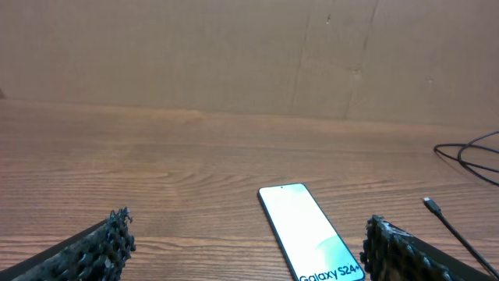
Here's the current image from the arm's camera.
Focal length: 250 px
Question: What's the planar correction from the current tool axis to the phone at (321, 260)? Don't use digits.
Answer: Seventy-eight millimetres right, one hundred sixty-five millimetres down

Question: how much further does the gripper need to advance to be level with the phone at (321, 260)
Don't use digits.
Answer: One hundred nineteen millimetres

